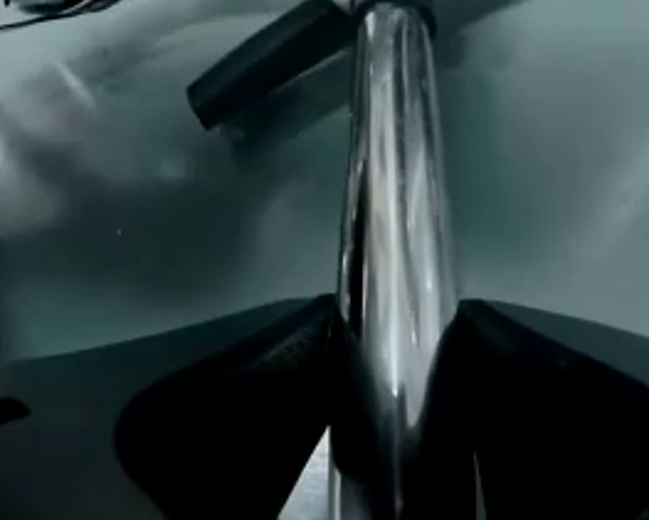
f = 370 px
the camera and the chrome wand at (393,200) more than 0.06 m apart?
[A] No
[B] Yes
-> B
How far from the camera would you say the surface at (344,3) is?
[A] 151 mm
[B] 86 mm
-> A
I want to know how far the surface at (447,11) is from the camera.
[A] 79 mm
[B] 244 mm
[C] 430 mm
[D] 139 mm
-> B
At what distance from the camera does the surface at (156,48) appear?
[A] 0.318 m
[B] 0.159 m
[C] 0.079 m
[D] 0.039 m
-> A
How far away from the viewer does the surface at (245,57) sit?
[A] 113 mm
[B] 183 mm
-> B
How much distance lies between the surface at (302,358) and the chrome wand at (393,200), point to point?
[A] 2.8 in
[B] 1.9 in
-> B
